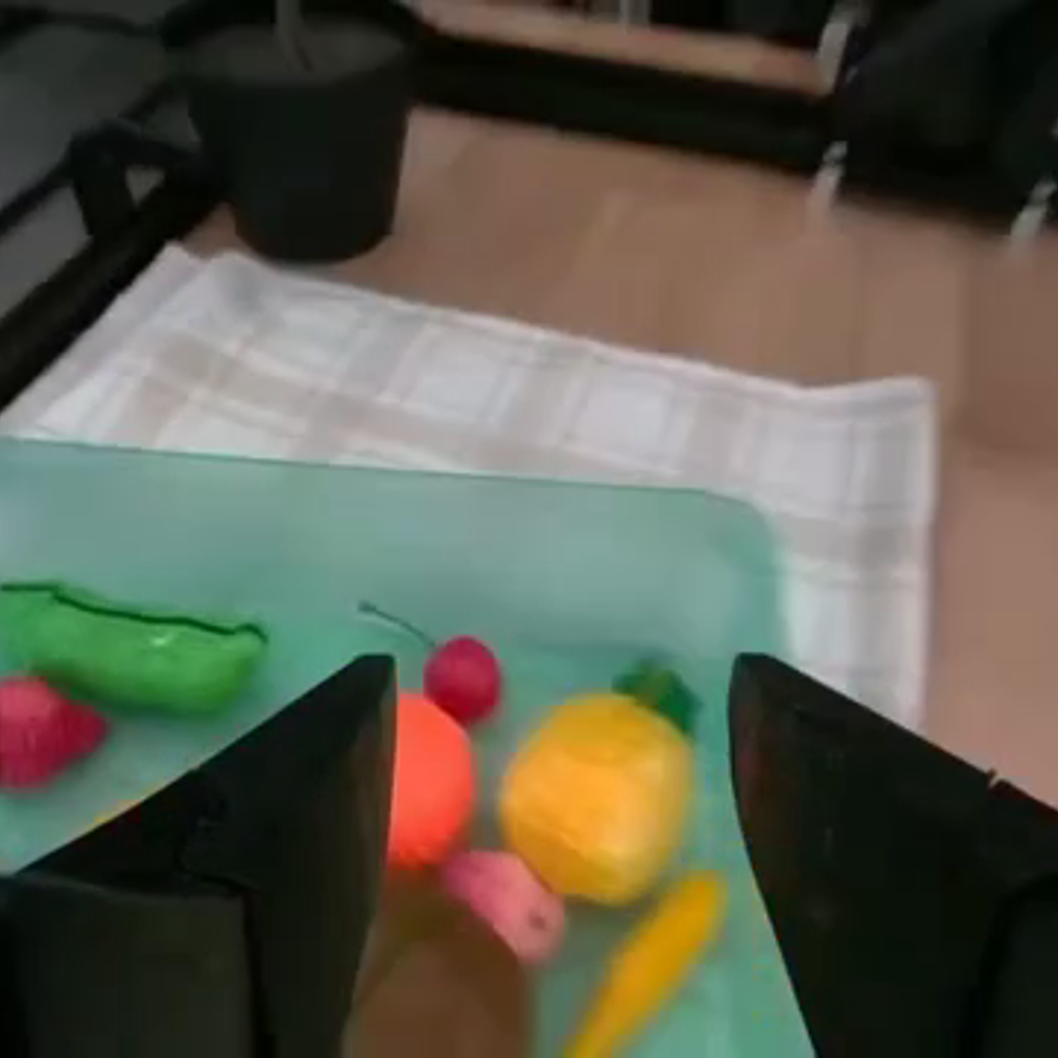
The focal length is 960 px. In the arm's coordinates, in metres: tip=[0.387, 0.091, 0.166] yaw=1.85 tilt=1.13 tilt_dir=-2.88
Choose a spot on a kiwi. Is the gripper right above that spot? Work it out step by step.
Kiwi: pixel (424, 994)
Going straight down, the gripper lands: below the picture
Offset right in the picture ≈ -0.019 m
Offset up in the picture ≈ 0.010 m
Picture right, in the arm's axes = (cos(yaw), sin(yaw)) = (cos(1.85), sin(1.85)) = (-0.276, 0.961)
Picture up, in the arm's axes = (-sin(yaw), cos(yaw)) = (-0.961, -0.276)
Move = offset right × picture right + offset up × picture up = -0.019 × (-0.276, 0.961) + 0.010 × (-0.961, -0.276) = (-0.004, -0.021) m
Goal = tip + move = (0.387, 0.091) + (-0.004, -0.021) = (0.383, 0.070) m
Distance to move = √((-0.004)² + (-0.021)²) = 0.021 m
Lined up (within 0.02 m)? 0.021 ≥ 0.02, so no
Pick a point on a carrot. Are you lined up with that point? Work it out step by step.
Carrot: pixel (648, 941)
Going straight down, the gripper lands: below the picture
Offset right in the picture ≈ 0.037 m
Offset up in the picture ≈ 0.033 m
Picture right, in the arm's axes = (cos(yaw), sin(yaw)) = (cos(1.85), sin(1.85)) = (-0.276, 0.961)
Picture up, in the arm's axes = (-sin(yaw), cos(yaw)) = (-0.961, -0.276)
Move = offset right × picture right + offset up × picture up = 0.037 × (-0.276, 0.961) + 0.033 × (-0.961, -0.276) = (-0.042, 0.026) m
Goal = tip + move = (0.387, 0.091) + (-0.042, 0.026) = (0.345, 0.117) m
Distance to move = √((-0.042)² + 0.026²) = 0.049 m
Lined up (within 0.02 m)? 0.049 ≥ 0.02, so no
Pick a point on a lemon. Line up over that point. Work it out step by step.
Lemon: pixel (595, 794)
Going straight down, the gripper lands: below the picture
Offset right in the picture ≈ 0.022 m
Offset up in the picture ≈ 0.058 m
Picture right, in the arm's axes = (cos(yaw), sin(yaw)) = (cos(1.85), sin(1.85)) = (-0.276, 0.961)
Picture up, in the arm's axes = (-sin(yaw), cos(yaw)) = (-0.961, -0.276)
Move = offset right × picture right + offset up × picture up = 0.022 × (-0.276, 0.961) + 0.058 × (-0.961, -0.276) = (-0.062, 0.005) m
Goal = tip + move = (0.387, 0.091) + (-0.062, 0.005) = (0.325, 0.096) m
Distance to move = √((-0.062)² + 0.005²) = 0.062 m
Lined up already (within 0.02 m)? 0.062 ≥ 0.02, so no
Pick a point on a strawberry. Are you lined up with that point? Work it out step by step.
Strawberry: pixel (33, 730)
Going straight down, the gripper lands: below the picture
Offset right in the picture ≈ -0.132 m
Offset up in the picture ≈ 0.086 m
Picture right, in the arm's axes = (cos(yaw), sin(yaw)) = (cos(1.85), sin(1.85)) = (-0.276, 0.961)
Picture up, in the arm's axes = (-sin(yaw), cos(yaw)) = (-0.961, -0.276)
Move = offset right × picture right + offset up × picture up = -0.132 × (-0.276, 0.961) + 0.086 × (-0.961, -0.276) = (-0.046, -0.151) m
Goal = tip + move = (0.387, 0.091) + (-0.046, -0.151) = (0.341, -0.060) m
Distance to move = √((-0.046)² + (-0.151)²) = 0.158 m
Lined up (within 0.02 m)? 0.158 ≥ 0.02, so no
